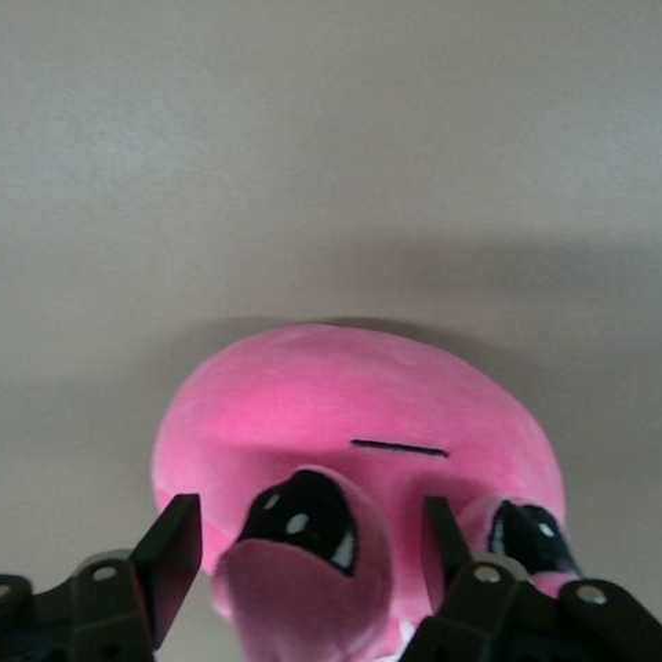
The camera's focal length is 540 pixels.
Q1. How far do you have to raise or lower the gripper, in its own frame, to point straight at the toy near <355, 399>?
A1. up by 3.8cm

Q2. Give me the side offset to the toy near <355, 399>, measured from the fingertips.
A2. right by 1.4cm

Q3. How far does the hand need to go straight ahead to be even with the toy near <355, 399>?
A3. 2.9cm

